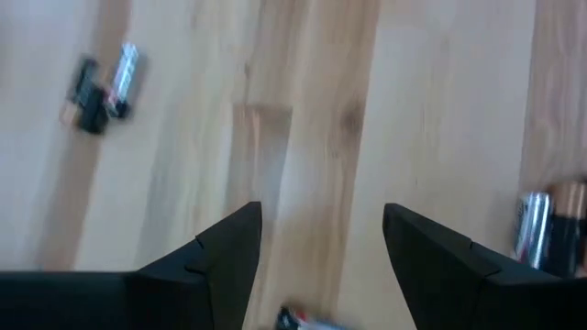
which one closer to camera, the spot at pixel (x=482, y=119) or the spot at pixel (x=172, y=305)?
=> The spot at pixel (x=172, y=305)
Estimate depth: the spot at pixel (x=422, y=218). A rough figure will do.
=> About 9 cm
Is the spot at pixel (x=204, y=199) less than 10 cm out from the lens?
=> No
